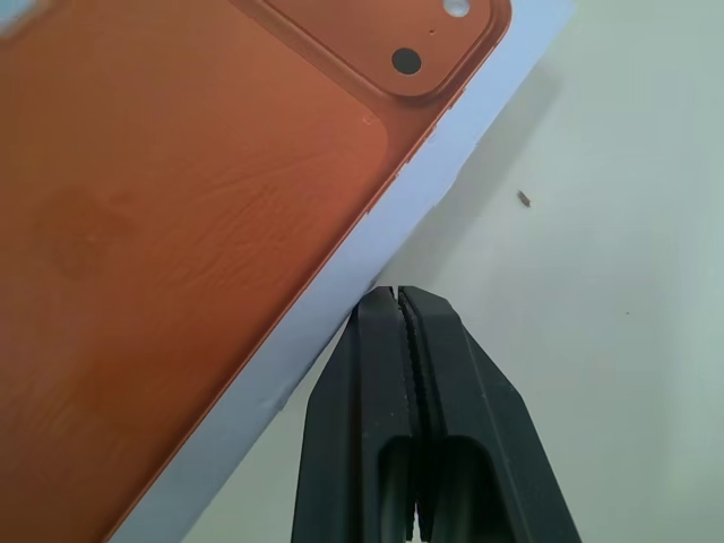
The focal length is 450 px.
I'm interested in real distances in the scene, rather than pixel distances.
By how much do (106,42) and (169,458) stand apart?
0.286 ft

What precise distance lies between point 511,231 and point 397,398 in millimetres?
86

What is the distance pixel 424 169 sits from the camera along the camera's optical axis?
92mm

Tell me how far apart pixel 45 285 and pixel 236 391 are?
0.043m

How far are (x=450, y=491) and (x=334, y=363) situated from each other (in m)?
0.026

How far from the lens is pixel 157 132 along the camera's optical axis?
0.092 m

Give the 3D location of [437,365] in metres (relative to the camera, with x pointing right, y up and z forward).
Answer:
(0.012, -0.014, 0.067)

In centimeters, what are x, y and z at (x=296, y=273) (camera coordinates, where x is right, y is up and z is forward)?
(-1.2, 0.0, 9.3)

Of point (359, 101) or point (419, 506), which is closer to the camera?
point (419, 506)

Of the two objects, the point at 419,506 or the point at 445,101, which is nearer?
the point at 419,506

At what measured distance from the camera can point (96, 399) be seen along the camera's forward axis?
0.081 metres

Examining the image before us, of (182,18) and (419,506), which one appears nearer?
(419,506)

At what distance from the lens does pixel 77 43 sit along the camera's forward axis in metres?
0.095

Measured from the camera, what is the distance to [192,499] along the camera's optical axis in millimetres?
76

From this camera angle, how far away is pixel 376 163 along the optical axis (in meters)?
0.098

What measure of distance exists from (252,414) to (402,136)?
6.6cm

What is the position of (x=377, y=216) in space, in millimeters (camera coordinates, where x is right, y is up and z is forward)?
(4, 11, 89)

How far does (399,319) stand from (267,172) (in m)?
0.042

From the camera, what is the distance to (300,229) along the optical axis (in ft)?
0.309

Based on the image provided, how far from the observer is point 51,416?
80 mm

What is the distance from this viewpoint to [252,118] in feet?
0.315
